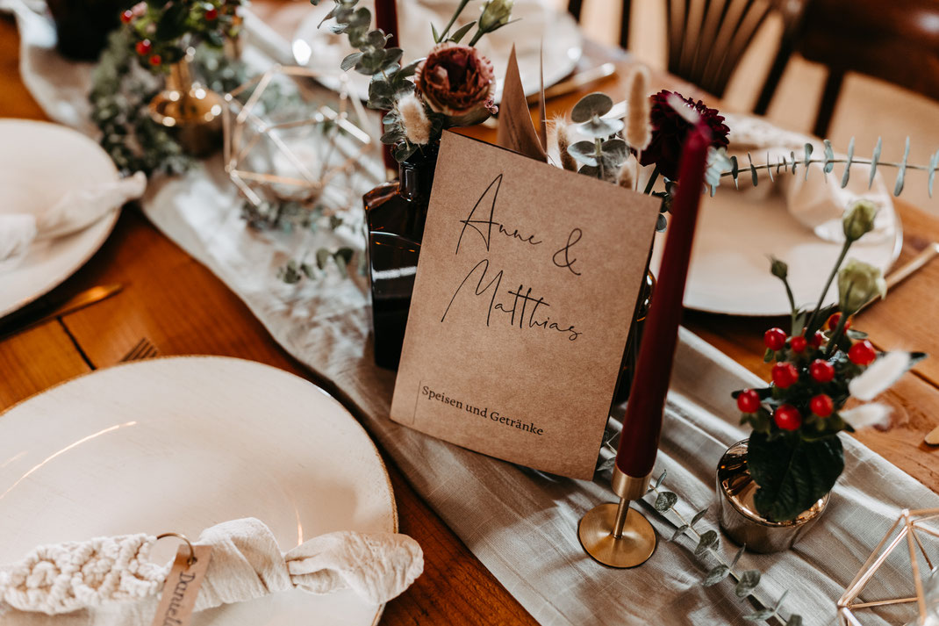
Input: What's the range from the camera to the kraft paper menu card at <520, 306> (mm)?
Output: The kraft paper menu card at <520, 306> sits about 671 mm away.
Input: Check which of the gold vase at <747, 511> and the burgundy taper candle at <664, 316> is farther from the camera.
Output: The gold vase, by depth.
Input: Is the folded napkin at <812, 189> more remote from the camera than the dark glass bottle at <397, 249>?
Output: Yes.
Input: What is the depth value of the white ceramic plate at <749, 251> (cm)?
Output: The camera is 90.2 cm from the white ceramic plate at <749, 251>.
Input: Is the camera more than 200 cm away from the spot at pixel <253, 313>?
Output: No.
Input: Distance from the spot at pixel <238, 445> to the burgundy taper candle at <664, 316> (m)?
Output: The distance is about 0.360 m.
